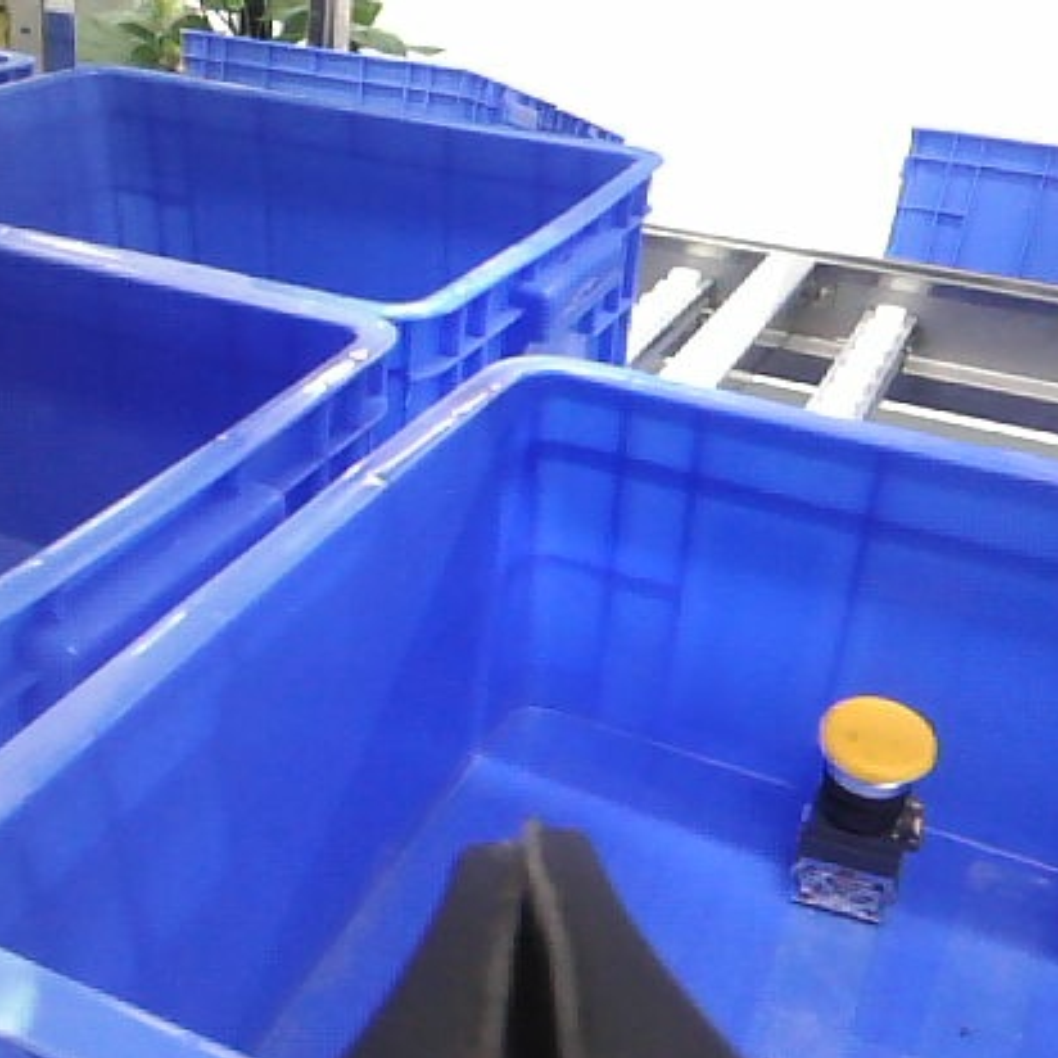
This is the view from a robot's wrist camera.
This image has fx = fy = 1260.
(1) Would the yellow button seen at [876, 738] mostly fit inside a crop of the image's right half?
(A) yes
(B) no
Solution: (A) yes
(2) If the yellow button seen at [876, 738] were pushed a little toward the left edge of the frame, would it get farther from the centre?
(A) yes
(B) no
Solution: (B) no
